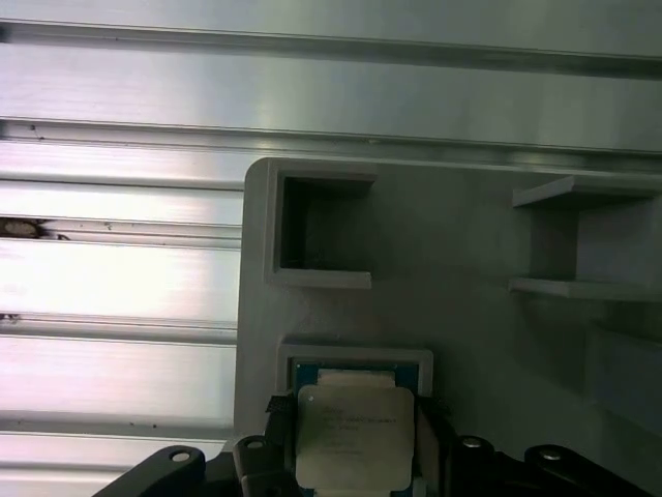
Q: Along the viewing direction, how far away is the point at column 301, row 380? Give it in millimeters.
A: Approximately 146 millimeters.
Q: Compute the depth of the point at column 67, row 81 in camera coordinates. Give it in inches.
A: Roughly 6.5 inches from the viewpoint.
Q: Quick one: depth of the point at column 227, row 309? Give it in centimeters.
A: Somewhere near 16.8 centimeters.
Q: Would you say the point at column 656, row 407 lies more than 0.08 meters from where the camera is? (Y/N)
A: Y
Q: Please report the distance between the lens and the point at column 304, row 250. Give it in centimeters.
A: About 16.1 centimeters from the camera.
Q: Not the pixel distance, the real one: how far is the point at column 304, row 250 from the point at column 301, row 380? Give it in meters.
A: 0.049 meters
